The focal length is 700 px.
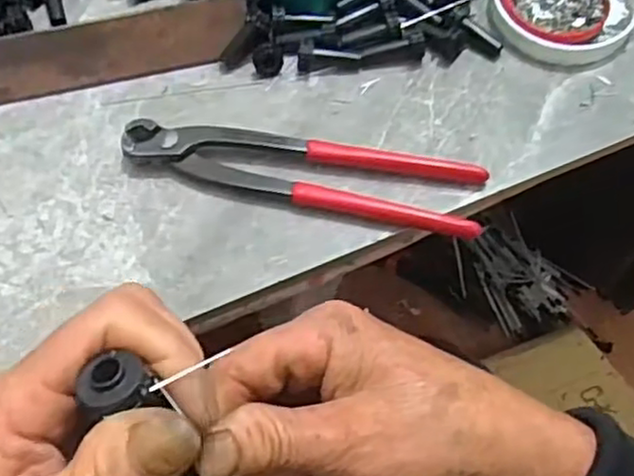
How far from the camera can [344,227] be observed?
38.4 cm

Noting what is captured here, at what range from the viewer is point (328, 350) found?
0.235 meters

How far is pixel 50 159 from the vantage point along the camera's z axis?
0.411m

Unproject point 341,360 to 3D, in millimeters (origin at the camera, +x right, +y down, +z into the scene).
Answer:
(8, 41, 234)

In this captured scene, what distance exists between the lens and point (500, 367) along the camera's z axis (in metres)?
1.129

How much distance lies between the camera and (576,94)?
0.421m

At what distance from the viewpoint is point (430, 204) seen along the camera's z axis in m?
0.383

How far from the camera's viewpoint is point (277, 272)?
1.212 ft

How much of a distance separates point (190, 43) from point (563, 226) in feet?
2.603

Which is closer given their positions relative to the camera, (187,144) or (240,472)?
(240,472)

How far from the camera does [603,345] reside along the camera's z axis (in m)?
1.149

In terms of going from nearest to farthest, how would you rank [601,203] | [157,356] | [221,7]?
[157,356], [221,7], [601,203]

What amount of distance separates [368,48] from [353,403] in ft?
0.878

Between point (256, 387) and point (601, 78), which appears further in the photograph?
point (601, 78)

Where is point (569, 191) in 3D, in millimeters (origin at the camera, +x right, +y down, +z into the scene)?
(379, -69, 1041)

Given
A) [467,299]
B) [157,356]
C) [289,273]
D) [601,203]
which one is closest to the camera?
[157,356]

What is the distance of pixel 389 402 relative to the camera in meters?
0.225

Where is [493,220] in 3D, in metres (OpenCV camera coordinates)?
(0.307, -0.031, 1.208)

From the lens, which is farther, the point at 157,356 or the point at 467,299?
the point at 467,299

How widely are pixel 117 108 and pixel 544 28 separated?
0.267m

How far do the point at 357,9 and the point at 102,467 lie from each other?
1.128 feet

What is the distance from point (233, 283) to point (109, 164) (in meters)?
0.109

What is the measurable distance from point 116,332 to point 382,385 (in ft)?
0.284
